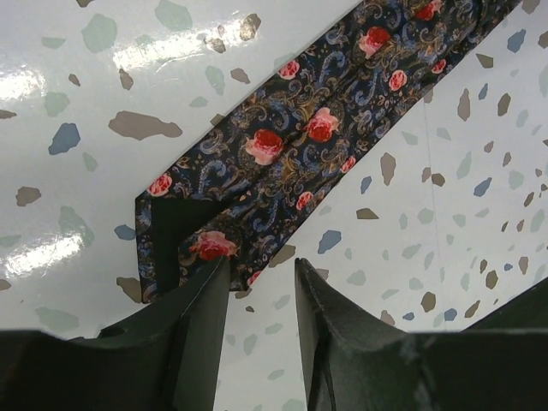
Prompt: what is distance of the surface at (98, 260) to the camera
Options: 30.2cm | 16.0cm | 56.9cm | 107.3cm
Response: 16.0cm

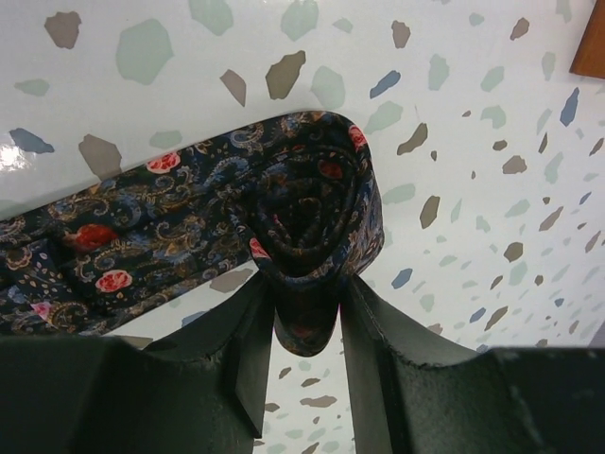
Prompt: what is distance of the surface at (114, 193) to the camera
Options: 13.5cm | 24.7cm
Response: 13.5cm

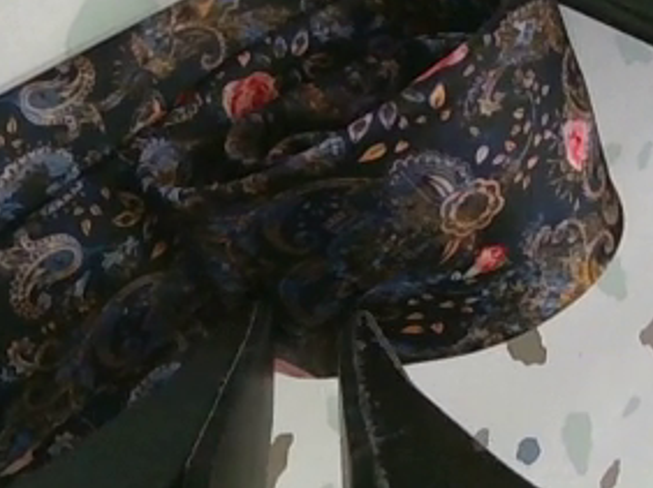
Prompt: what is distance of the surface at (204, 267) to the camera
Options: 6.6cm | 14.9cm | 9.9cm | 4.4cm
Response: 14.9cm

